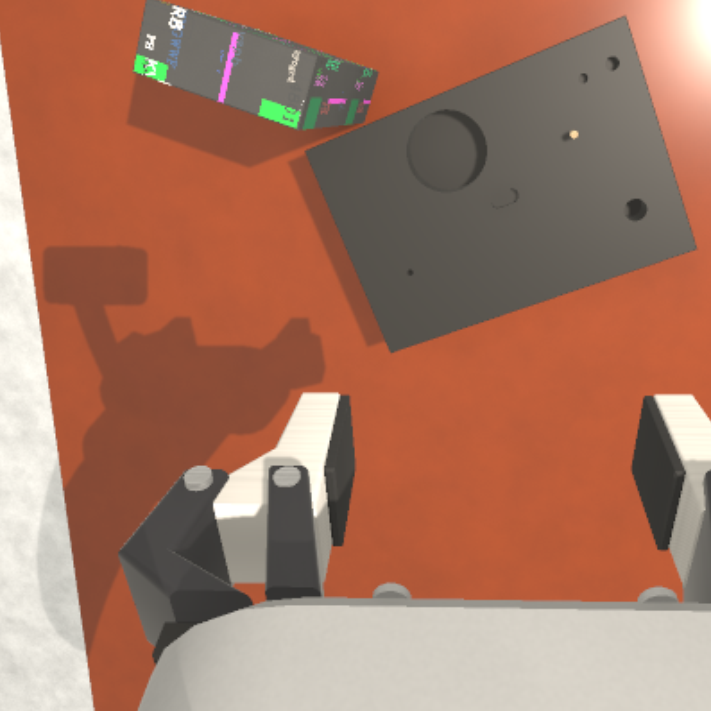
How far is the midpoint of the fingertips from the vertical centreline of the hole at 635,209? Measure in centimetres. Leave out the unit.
8
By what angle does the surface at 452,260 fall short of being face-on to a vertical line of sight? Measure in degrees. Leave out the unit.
0
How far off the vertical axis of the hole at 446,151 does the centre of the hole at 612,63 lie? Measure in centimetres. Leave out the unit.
11
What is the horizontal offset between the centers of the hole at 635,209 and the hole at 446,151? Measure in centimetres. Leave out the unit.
12
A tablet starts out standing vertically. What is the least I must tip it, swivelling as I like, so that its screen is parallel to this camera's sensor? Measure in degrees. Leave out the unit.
66
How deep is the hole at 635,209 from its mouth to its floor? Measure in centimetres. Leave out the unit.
2
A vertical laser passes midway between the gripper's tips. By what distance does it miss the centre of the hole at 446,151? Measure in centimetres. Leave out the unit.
5
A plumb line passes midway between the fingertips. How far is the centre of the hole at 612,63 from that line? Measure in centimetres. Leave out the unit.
11
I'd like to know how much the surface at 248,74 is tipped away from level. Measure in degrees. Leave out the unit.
0
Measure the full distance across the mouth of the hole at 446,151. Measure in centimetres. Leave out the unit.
5
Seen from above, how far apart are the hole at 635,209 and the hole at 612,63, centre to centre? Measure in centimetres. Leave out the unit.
9
